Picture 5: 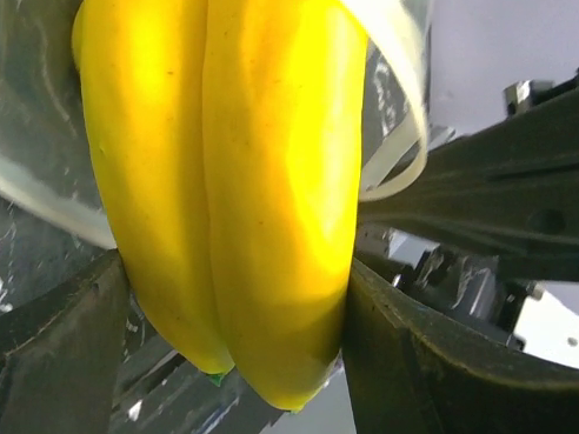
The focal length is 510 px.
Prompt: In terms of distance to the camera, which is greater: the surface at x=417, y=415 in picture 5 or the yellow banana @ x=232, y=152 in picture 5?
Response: The yellow banana @ x=232, y=152 in picture 5.

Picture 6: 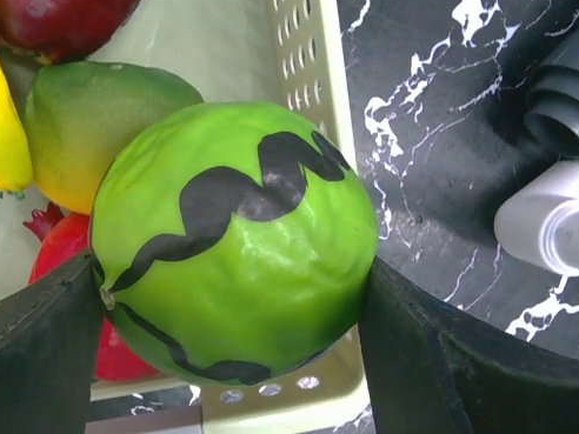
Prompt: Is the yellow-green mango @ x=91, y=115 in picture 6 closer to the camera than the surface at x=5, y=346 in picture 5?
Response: No.

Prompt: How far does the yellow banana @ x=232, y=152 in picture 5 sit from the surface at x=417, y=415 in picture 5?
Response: About 0.059 meters.

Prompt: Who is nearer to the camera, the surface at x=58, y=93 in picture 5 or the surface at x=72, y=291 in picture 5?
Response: The surface at x=72, y=291 in picture 5.

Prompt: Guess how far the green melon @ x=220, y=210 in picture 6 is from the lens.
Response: About 0.109 meters.

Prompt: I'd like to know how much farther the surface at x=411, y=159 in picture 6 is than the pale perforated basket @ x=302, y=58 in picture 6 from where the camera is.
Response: About 0.067 meters.

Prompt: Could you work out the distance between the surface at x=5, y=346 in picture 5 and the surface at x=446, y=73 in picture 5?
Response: About 0.622 meters.

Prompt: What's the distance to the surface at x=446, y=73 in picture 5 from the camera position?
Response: About 0.620 meters.

